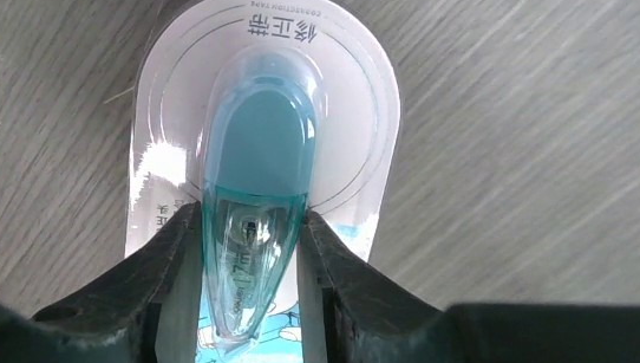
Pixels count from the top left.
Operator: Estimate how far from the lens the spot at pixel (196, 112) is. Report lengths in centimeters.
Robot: 13.6 cm
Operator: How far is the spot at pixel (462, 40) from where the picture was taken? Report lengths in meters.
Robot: 0.148 m
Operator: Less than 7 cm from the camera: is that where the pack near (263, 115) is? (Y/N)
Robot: N
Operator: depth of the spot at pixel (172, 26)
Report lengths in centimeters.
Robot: 12.8 cm
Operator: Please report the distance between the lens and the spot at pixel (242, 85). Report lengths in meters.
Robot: 0.127 m
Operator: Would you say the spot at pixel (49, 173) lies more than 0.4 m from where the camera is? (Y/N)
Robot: N
